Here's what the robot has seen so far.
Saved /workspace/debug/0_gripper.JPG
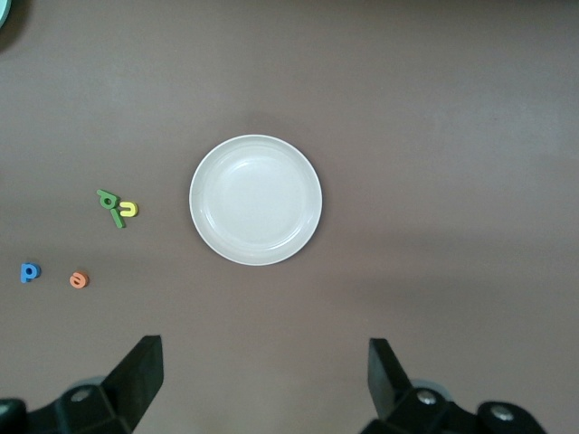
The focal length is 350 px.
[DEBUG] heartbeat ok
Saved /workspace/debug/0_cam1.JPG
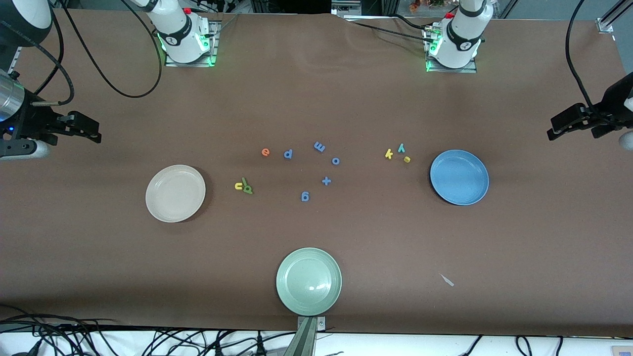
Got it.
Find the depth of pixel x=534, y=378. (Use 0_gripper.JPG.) 59.7 centimetres.
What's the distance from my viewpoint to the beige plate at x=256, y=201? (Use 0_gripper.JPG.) 54.6 centimetres.
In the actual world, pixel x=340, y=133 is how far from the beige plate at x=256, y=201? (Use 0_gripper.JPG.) 16.5 centimetres.
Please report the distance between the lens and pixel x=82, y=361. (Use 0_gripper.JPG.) 60.2 centimetres.
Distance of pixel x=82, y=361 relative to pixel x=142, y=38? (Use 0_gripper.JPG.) 54.0 centimetres.
